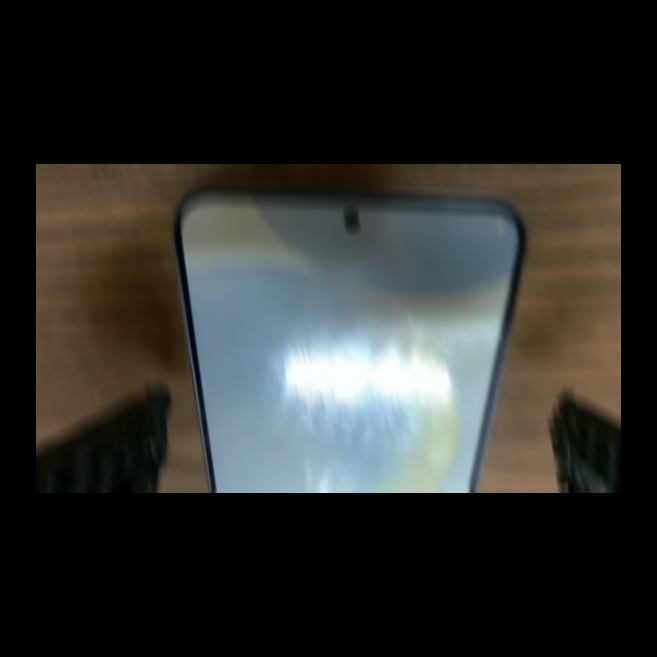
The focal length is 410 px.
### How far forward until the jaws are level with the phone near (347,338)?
Roughly 9 mm.

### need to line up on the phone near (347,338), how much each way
Adjust 4 mm to the left and 17 mm up.

